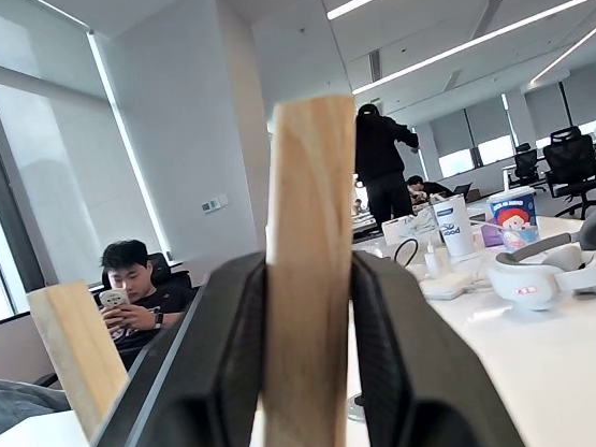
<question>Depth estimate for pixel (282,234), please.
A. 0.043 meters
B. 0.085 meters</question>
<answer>B. 0.085 meters</answer>
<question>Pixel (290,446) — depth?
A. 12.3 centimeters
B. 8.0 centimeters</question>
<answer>B. 8.0 centimeters</answer>
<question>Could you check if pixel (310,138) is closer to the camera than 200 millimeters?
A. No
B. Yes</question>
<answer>B. Yes</answer>
